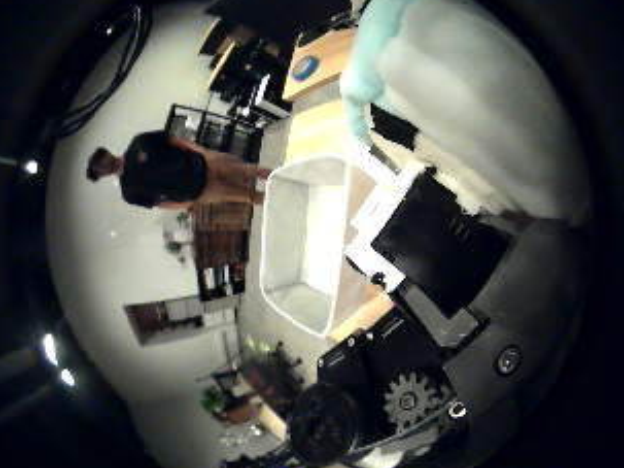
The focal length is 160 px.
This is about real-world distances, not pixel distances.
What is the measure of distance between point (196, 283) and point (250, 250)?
105.9cm

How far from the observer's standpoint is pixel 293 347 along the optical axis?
1.723 meters

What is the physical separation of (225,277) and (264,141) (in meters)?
2.245

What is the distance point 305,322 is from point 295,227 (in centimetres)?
26.5

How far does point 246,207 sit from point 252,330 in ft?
7.424

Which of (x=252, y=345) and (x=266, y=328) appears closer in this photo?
(x=266, y=328)

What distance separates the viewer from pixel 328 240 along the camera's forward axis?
0.444 meters

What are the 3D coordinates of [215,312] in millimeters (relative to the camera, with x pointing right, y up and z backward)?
(-1911, -1571, -2549)

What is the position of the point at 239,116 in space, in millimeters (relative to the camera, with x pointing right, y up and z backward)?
(-1041, 1711, -1759)

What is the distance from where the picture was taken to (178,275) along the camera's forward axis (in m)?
1.808

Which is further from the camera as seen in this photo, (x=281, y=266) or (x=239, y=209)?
(x=239, y=209)

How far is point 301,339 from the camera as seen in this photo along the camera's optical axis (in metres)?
1.613

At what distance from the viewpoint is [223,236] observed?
203.5 centimetres

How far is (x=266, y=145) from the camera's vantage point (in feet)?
6.615

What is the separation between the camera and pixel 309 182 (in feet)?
1.415

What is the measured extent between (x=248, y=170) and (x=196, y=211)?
0.961 m

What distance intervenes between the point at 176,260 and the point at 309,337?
6.884 feet

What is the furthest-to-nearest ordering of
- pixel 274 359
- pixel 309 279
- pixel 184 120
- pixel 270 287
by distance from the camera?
pixel 274 359, pixel 184 120, pixel 309 279, pixel 270 287

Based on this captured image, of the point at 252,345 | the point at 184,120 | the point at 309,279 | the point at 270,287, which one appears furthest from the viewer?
the point at 252,345

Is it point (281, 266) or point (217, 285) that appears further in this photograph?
point (217, 285)

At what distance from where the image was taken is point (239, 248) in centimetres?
225.7

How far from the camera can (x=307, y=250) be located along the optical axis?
49.8cm

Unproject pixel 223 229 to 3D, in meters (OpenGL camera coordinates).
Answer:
(-1.230, 0.054, -1.965)
